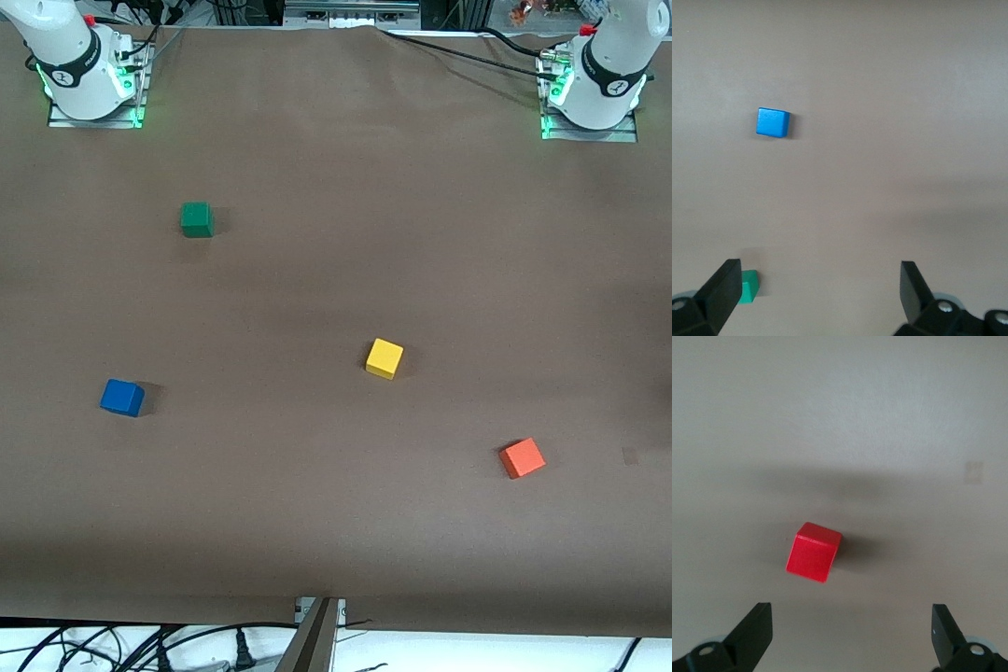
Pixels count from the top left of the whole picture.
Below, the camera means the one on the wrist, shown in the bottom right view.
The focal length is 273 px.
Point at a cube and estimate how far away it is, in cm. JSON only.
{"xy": [813, 552], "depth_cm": 31.0}
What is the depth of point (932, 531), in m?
0.355
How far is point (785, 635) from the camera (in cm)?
38.7
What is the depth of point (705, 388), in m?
0.312
